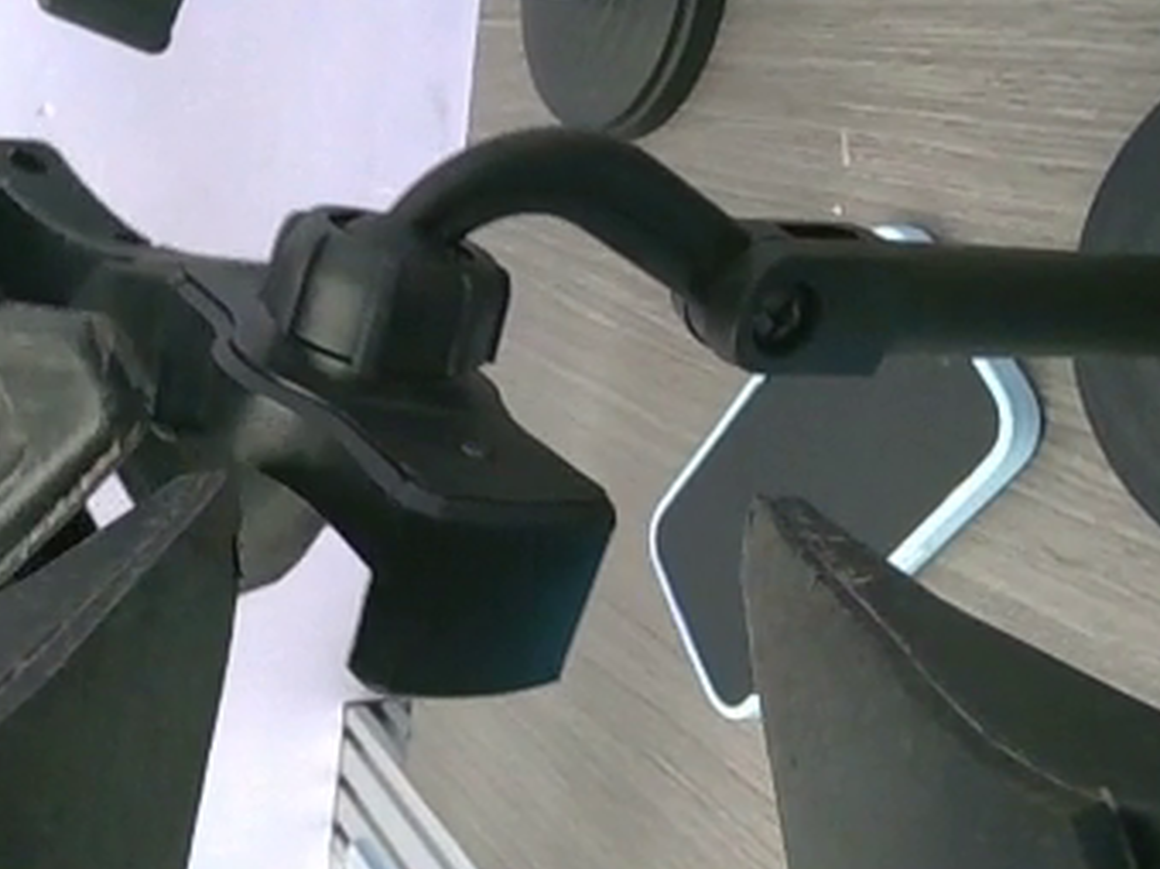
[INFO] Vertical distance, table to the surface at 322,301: 20.8 centimeters
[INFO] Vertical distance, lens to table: 26.1 centimeters
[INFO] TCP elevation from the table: 19.3 centimeters
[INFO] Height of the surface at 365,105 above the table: 1.9 centimeters
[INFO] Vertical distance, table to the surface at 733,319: 15.2 centimeters
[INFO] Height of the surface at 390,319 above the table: 20.2 centimeters
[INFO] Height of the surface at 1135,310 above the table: 7.2 centimeters
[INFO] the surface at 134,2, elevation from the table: 17.9 centimeters
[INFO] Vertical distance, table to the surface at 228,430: 21.8 centimeters
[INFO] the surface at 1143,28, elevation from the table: 0.0 centimeters
